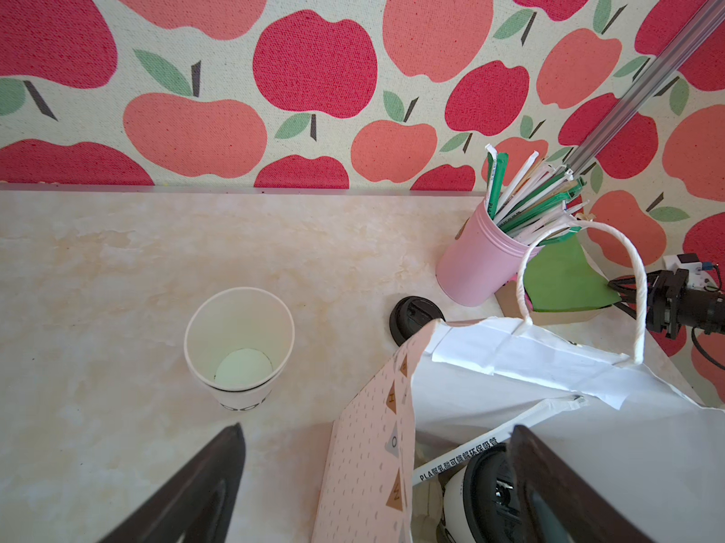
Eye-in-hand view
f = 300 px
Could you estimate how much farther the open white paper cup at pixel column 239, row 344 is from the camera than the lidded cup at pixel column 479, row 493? 10.6 cm
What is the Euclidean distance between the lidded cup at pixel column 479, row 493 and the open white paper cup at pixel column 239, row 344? 27.5 cm
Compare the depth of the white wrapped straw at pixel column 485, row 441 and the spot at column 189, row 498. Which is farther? The white wrapped straw at pixel column 485, row 441
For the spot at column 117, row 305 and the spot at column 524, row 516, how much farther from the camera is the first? 29.2 cm
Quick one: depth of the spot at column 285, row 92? 43.4 cm
